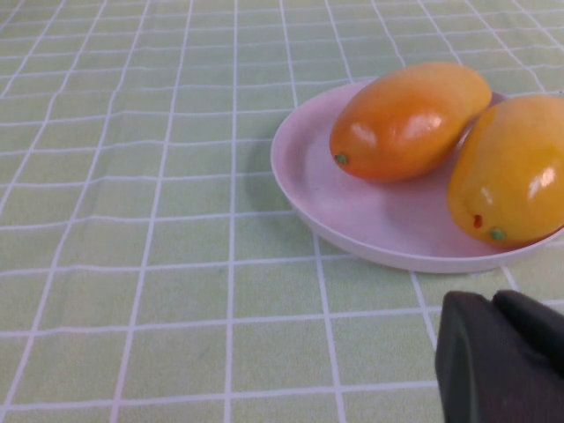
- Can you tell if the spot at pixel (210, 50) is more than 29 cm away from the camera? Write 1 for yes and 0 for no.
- 1
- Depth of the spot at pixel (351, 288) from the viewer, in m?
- 0.274 m
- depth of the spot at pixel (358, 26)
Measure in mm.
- 514 mm
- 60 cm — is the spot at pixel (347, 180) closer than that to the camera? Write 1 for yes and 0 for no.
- 1
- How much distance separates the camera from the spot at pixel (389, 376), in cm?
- 23.6 cm
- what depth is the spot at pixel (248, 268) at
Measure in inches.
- 11.3 in
